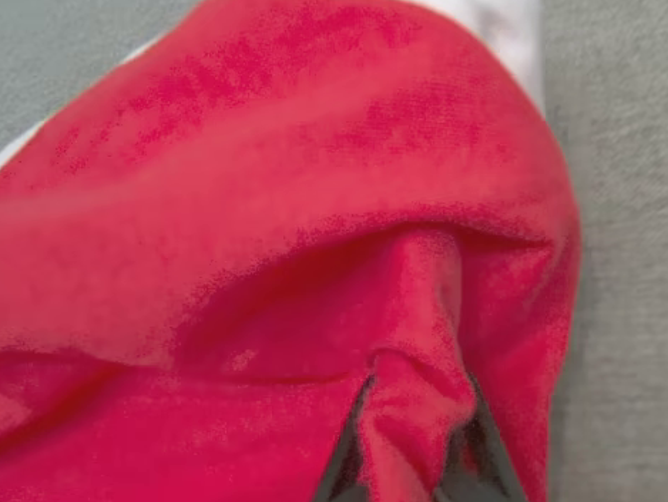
The distance from the camera to pixel (299,479) is 126 mm.
Pixel (663,390) lies at a distance from pixel (432,237) of about 46 mm.
Pixel (663,390) lies at roughly 109 mm from the camera.
From the camera's viewpoint, the farther of pixel (69,173) and pixel (616,280) is pixel (69,173).
Between pixel (432,237) and pixel (302,364), the one that comes first in depth is pixel (432,237).
The 3D distance between pixel (302,364) and pixel (299,479) comes to 21 mm.
